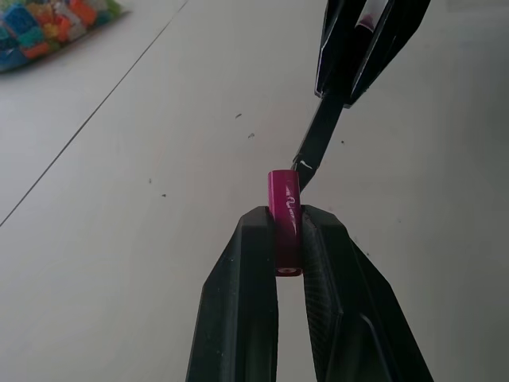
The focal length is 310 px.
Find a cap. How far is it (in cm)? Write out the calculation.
Pixel: (283, 218)
Endpoints: (282, 169), (289, 275)
Size in pixels = sqrt((289 - 282)^2 + (275 - 169)^2) = 106 px
True size: about 3.3 cm
Depth = focal length * true size / size in pixels = 310 * 3.3 / 106 = 9.7 cm
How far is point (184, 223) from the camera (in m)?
0.178
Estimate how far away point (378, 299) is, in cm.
6.3
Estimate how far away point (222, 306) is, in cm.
6.3
